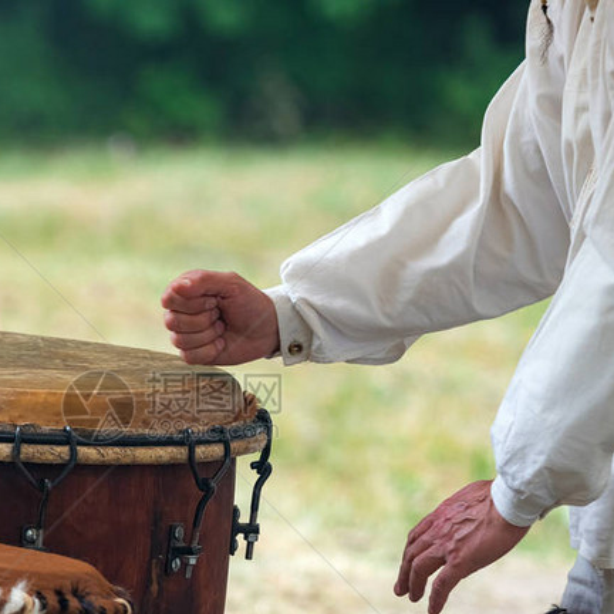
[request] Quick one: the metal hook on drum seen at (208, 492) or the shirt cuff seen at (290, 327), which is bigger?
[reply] the metal hook on drum
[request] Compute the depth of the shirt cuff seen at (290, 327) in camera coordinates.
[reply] 6.2 feet
